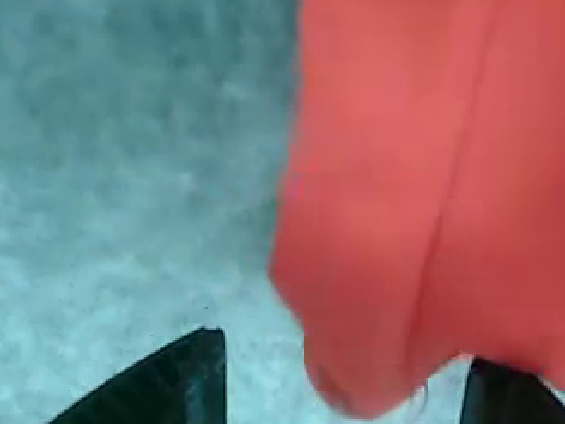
Between the point at (488, 284) and the point at (170, 330), which is at greater depth?

The point at (170, 330).

what is distance of the point at (24, 88) to the camera
I need it in mm.

Approximately 124 mm.

Give me the depth of the point at (426, 342). I need it in mm.

Approximately 149 mm.

How far from the camera would you say the point at (36, 289) is in mm?

Approximately 156 mm.

What's the spatial distance between the point at (426, 342) and the point at (414, 380) in mm?

Approximately 11 mm.

